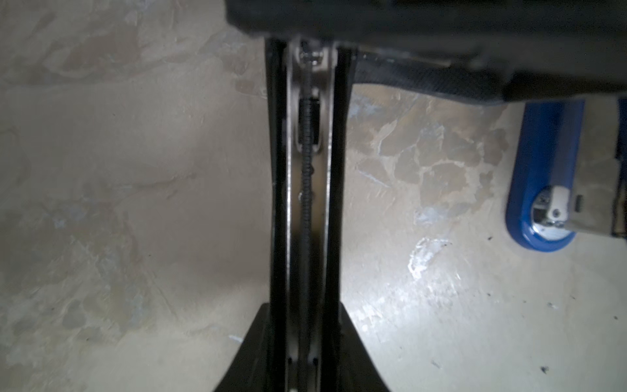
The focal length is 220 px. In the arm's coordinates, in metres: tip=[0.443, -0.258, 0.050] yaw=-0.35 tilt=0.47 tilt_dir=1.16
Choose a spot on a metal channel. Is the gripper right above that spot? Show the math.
Metal channel: pixel (301, 332)
Spot straight below the gripper: (297, 285)
Offset right in the image: about 0.001 m
Offset up in the image: about 0.010 m, after correcting for the viewing angle (in raw pixels, the point is below the landing spot)
Image right, in the arm's axes = (cos(yaw), sin(yaw)) = (cos(-0.35), sin(-0.35)) = (0.939, -0.343)
Image up, in the arm's axes = (-sin(yaw), cos(yaw)) = (0.343, 0.939)
Move = offset right * image right + offset up * image up = 0.001 * (0.939, -0.343) + 0.010 * (0.343, 0.939) = (0.004, 0.009) m
Target = tip + move = (0.443, -0.258) + (0.004, 0.009) = (0.447, -0.249) m
Distance to move = sqrt(0.004^2 + 0.009^2) = 0.010 m
Lined up (within 0.02 m)? 0.010 < 0.02, so yes
